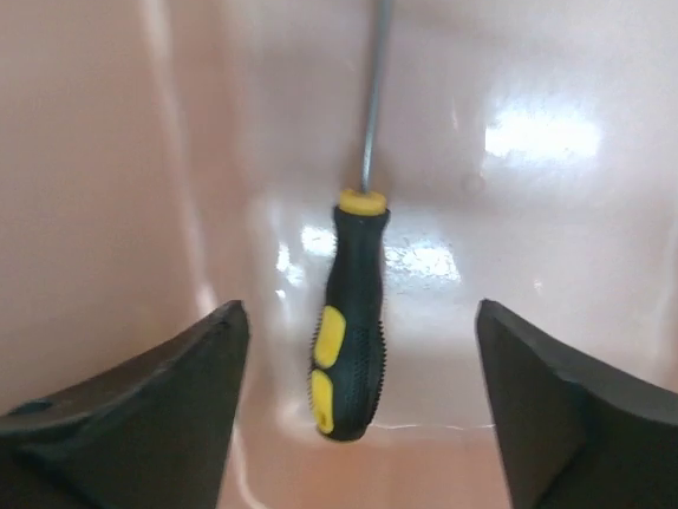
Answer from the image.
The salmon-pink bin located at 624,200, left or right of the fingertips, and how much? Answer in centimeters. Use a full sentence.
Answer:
To line the gripper up with the salmon-pink bin located at 624,200, it needs to move 9.2 centimeters to the right.
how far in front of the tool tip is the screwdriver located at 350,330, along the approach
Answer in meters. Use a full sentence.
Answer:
The remaining forward travel before the fingers are even with the screwdriver located at 350,330 is 0.016 meters.
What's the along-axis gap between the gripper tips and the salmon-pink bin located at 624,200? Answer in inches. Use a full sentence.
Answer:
The remaining forward travel before the fingers are even with the salmon-pink bin located at 624,200 is 1.9 inches.
